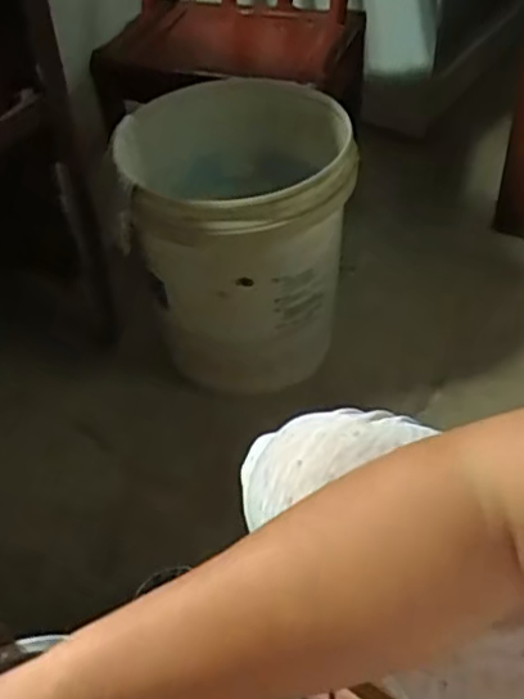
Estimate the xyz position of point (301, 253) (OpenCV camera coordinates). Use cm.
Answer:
(4.5, -11.0, 82.6)

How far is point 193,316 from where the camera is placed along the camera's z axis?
894mm

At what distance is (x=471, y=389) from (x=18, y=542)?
2.026 feet

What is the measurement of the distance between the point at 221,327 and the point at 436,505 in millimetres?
603

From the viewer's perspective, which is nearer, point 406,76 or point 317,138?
point 317,138

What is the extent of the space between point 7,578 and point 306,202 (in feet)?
1.750

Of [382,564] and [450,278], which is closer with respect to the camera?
[382,564]

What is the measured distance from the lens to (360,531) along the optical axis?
1.013ft

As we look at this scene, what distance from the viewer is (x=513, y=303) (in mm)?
1176

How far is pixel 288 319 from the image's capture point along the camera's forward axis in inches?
35.55

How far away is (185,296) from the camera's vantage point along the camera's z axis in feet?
2.843

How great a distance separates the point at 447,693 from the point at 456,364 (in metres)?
0.828

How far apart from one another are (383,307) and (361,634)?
888 millimetres

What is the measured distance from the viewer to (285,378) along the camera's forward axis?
1005 millimetres

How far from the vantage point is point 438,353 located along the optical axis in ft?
3.832

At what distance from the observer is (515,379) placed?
1023 mm

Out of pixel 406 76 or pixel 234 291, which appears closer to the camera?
pixel 234 291

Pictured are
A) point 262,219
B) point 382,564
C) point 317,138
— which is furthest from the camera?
point 317,138

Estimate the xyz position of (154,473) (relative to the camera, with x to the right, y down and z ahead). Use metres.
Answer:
(-0.129, 0.149, 0.868)

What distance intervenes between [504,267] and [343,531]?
38.36 inches

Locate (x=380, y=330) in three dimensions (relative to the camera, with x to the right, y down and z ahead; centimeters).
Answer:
(18.9, -3.0, 115.5)

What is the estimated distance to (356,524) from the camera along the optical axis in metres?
0.310

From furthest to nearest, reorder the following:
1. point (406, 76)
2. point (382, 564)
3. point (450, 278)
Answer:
point (406, 76), point (450, 278), point (382, 564)
